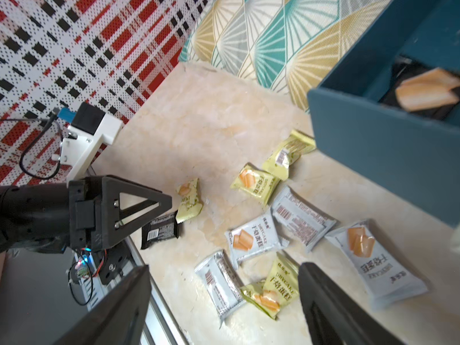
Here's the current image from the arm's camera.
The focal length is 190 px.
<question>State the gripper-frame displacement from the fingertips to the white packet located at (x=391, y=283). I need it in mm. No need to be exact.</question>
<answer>Right: 178 millimeters, down: 103 millimeters, forward: 71 millimeters.</answer>
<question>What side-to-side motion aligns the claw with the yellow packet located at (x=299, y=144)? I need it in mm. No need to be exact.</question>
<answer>Right: 120 millimeters.</answer>
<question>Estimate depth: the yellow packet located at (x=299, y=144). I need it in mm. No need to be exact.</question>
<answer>304 millimeters.</answer>
